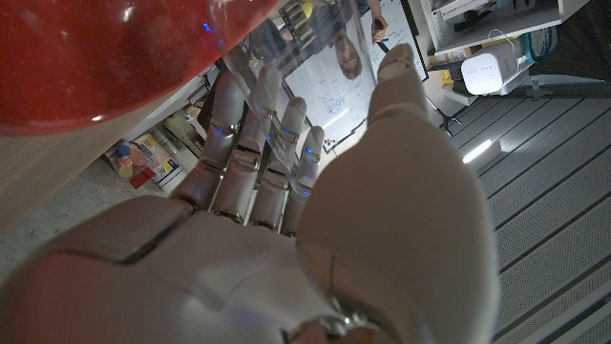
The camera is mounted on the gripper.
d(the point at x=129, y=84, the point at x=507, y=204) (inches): 79
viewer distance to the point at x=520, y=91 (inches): 79
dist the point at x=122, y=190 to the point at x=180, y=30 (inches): 30
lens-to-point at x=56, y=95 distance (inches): 4
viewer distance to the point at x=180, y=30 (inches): 6
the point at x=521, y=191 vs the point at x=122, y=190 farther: point at x=521, y=191
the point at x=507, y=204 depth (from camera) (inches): 57
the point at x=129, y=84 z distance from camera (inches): 5
